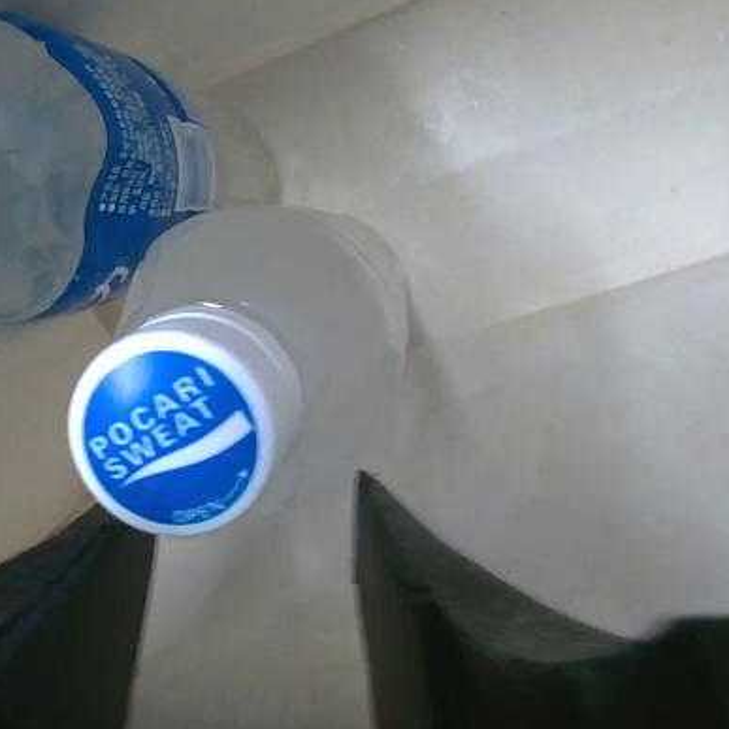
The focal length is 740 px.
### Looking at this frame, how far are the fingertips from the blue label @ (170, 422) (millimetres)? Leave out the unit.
52

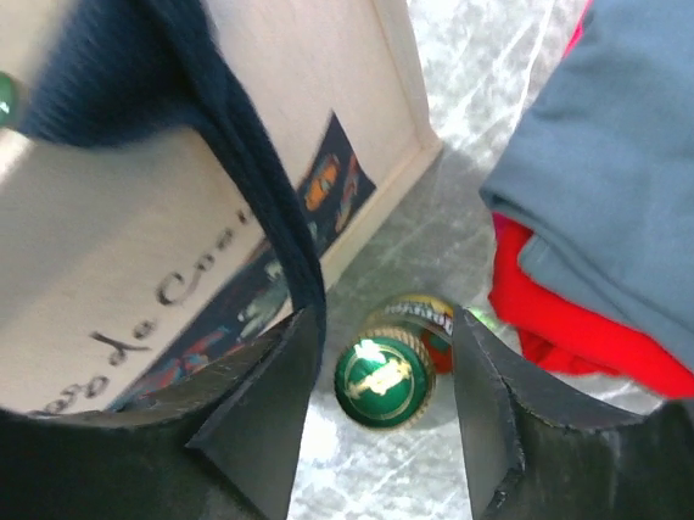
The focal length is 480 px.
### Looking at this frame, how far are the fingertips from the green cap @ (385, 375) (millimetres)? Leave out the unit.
28

